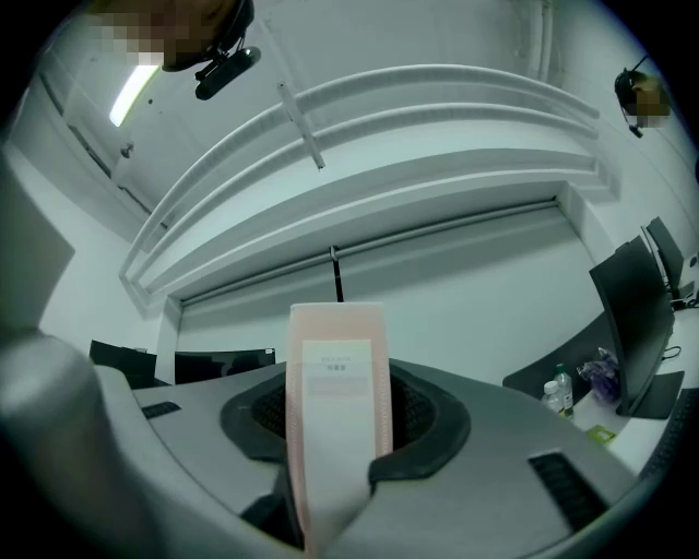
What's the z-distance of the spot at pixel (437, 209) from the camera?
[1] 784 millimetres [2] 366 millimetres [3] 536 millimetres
1
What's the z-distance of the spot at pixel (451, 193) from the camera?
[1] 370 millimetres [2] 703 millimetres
2
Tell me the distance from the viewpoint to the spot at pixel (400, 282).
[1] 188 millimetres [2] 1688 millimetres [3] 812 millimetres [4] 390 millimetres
3
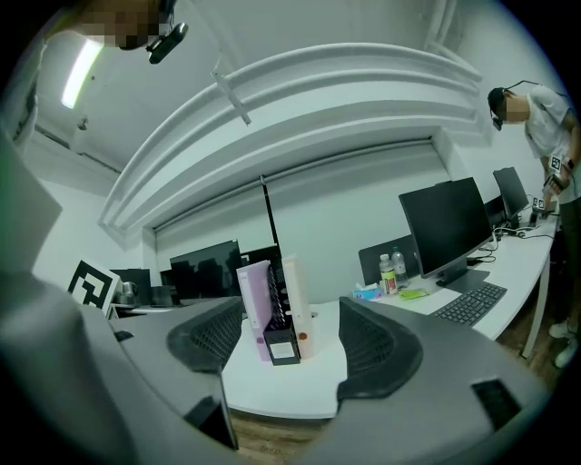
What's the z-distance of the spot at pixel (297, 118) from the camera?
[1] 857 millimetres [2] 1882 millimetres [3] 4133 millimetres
1
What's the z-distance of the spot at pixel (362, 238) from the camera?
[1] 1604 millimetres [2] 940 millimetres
2
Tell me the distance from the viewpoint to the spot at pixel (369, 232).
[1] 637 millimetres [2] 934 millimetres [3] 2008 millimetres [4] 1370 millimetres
2
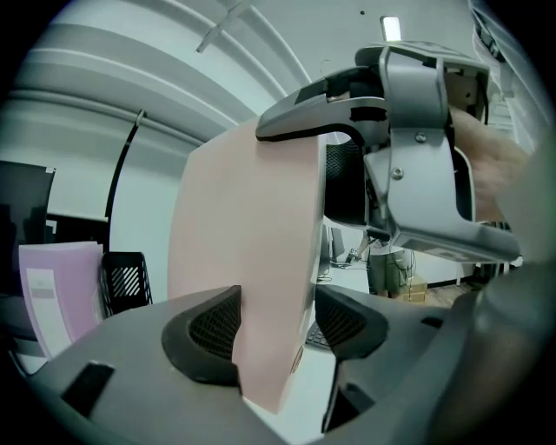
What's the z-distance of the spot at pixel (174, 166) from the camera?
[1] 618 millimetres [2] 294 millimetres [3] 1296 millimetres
1
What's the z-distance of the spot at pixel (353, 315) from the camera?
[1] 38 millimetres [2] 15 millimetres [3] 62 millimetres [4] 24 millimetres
3
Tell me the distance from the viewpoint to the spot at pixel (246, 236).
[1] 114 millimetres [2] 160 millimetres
1
